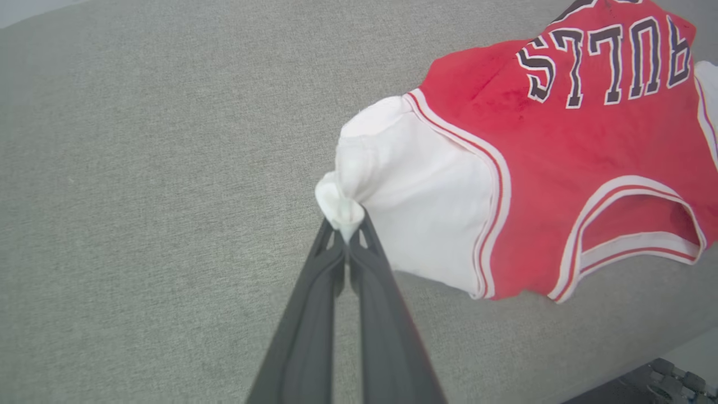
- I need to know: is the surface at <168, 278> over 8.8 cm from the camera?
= Yes.
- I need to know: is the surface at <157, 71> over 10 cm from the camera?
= Yes.
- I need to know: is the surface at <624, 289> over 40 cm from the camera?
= No.
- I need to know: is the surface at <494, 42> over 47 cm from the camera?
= No.
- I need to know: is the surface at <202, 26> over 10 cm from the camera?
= Yes.
